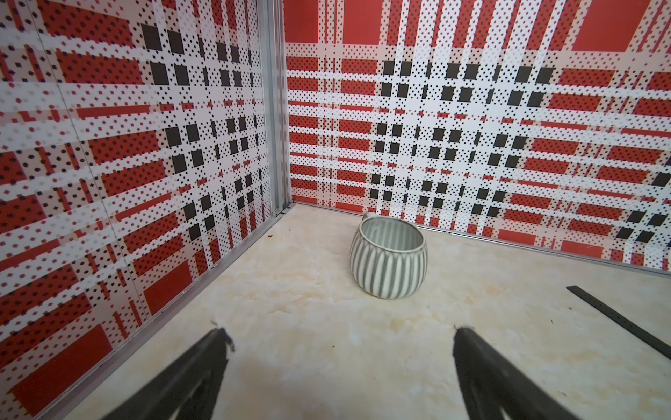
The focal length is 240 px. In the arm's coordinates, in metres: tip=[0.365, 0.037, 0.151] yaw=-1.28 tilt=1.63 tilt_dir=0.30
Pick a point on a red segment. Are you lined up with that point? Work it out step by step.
Red segment: at (159, 293)
Going straight down, the gripper lands: below the image
Offset right in the image ≈ -0.242 m
Offset up in the image ≈ 0.188 m
Image right, in the arm's axes = (cos(yaw), sin(yaw)) = (cos(-1.28), sin(-1.28)) = (0.287, -0.958)
Image up, in the arm's axes = (-sin(yaw), cos(yaw)) = (0.958, 0.287)
Move = offset right × image right + offset up × image up = -0.242 × (0.287, -0.958) + 0.188 × (0.958, 0.287) = (0.111, 0.286) m
New position = tip + move = (0.365, 0.037) + (0.111, 0.286) = (0.476, 0.323) m
Length of the move = √(0.111² + 0.286²) = 0.307 m
Lined up (within 0.02 m)? 0.307 ≥ 0.02, so no
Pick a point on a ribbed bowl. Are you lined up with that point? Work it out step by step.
Ribbed bowl: at (388, 251)
Going straight down, the gripper lands: below the image
Offset right in the image ≈ 0.059 m
Offset up in the image ≈ 0.161 m
Image right, in the arm's axes = (cos(yaw), sin(yaw)) = (cos(-1.28), sin(-1.28)) = (0.287, -0.958)
Image up, in the arm's axes = (-sin(yaw), cos(yaw)) = (0.958, 0.287)
Move = offset right × image right + offset up × image up = 0.059 × (0.287, -0.958) + 0.161 × (0.958, 0.287) = (0.171, -0.010) m
New position = tip + move = (0.365, 0.037) + (0.171, -0.010) = (0.536, 0.027) m
Length of the move = √(0.171² + (-0.010)²) = 0.171 m
Lined up (within 0.02 m)? 0.171 ≥ 0.02, so no
